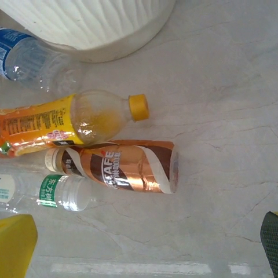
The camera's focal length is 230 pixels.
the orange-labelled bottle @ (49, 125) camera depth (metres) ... 0.259
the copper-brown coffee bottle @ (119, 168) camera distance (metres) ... 0.236
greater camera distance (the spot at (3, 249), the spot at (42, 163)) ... spot at (42, 163)
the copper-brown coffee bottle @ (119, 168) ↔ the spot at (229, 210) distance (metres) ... 0.141
